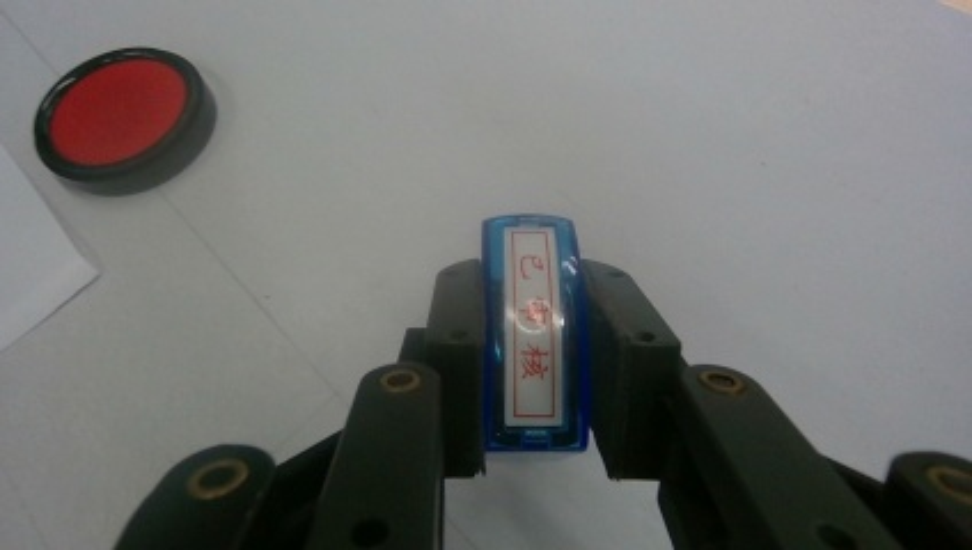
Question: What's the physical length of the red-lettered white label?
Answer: close to 3.3 cm

